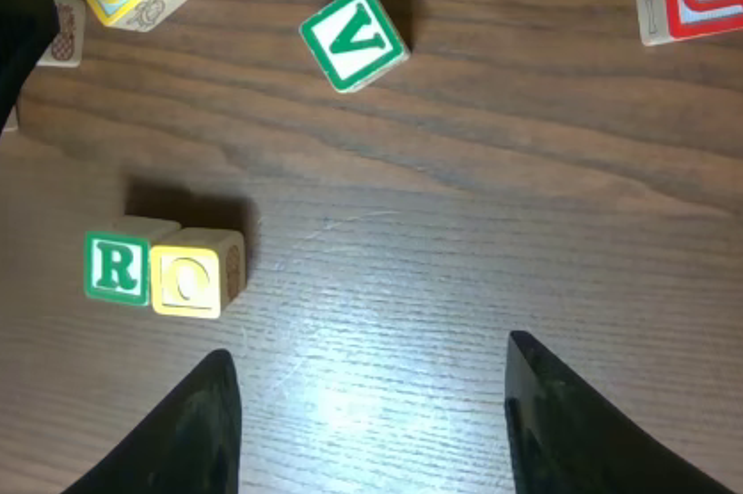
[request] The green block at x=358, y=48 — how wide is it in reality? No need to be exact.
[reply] The green block at x=358, y=48 is roughly 3 centimetres across.
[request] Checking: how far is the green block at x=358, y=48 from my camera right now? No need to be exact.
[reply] Measured from the camera, the green block at x=358, y=48 is 21 centimetres away.
